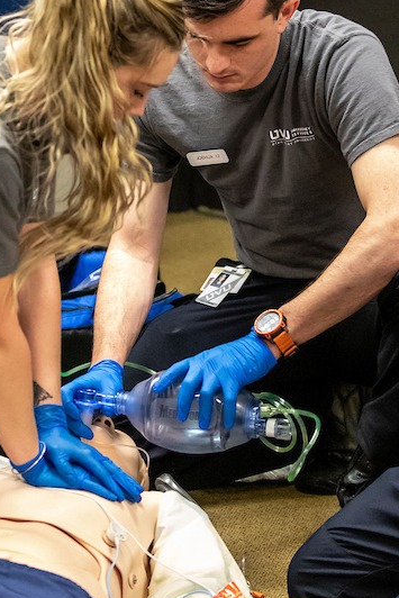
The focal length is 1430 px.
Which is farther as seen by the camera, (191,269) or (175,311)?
(191,269)

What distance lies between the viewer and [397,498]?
221cm

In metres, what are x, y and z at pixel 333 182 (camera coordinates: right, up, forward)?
(0.25, 0.21, 2.62)

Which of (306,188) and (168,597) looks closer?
(168,597)

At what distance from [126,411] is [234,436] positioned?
24 cm

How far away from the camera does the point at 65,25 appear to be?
1762mm

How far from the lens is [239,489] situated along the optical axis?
275cm

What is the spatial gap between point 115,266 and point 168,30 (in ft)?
2.92

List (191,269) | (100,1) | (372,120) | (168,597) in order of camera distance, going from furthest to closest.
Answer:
(191,269) > (372,120) > (168,597) > (100,1)

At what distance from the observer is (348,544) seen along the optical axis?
7.26 ft

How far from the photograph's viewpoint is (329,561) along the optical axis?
2.21 metres

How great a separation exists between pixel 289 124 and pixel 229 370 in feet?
1.59

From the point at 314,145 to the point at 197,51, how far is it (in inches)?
11.3

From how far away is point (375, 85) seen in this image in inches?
96.9

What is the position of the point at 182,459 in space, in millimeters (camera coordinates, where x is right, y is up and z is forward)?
(-31, -298, 2680)

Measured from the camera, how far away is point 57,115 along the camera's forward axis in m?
1.75

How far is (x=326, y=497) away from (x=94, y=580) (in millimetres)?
900

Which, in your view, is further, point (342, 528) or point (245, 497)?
point (245, 497)

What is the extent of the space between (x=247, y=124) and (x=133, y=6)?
84 centimetres

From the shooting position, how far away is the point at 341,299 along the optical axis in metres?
2.43

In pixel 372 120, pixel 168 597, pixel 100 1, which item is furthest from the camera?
pixel 372 120

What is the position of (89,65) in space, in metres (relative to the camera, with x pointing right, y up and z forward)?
(-0.14, 0.29, 1.76)

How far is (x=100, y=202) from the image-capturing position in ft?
6.08
